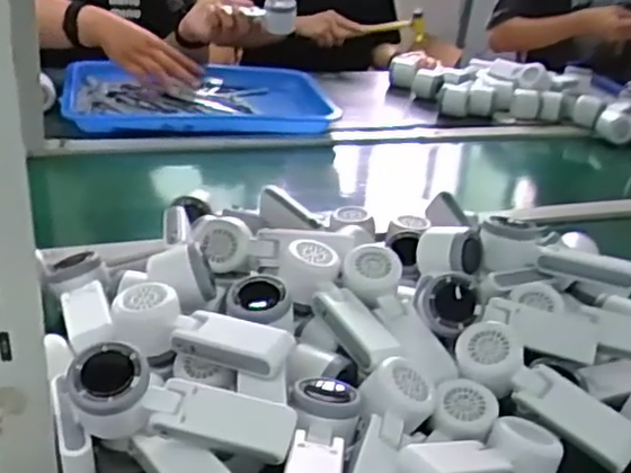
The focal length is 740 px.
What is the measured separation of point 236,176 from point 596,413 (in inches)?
41.19

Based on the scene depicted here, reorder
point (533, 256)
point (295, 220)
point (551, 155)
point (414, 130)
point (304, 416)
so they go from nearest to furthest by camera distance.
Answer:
point (304, 416)
point (533, 256)
point (295, 220)
point (414, 130)
point (551, 155)

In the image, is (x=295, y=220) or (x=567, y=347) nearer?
(x=567, y=347)

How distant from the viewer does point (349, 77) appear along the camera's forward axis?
1672 mm

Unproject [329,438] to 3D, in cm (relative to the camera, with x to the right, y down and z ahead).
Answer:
(1.1, 15.4, 56.5)

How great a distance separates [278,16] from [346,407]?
951 mm

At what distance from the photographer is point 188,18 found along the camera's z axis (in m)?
1.396

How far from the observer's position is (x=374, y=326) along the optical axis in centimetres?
68.1

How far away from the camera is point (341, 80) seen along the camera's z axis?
65.06 inches

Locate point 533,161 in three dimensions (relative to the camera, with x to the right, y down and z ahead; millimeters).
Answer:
(454, -156, 1538)

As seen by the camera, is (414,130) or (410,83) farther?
(410,83)

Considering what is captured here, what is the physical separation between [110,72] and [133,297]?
89.1 centimetres

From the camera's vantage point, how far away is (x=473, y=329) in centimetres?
66.0

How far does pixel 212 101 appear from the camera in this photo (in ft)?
4.434

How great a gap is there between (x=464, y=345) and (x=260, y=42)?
120.2cm

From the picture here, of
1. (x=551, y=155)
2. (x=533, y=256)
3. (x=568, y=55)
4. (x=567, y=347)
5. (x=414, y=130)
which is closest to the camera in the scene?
(x=567, y=347)

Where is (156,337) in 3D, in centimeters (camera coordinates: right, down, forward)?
(-13.7, 8.7, 64.2)

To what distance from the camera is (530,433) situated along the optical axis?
59.9cm

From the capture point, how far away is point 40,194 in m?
1.165

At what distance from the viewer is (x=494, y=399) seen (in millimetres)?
623

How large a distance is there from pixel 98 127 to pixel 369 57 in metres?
0.937

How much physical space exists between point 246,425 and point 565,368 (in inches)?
11.90
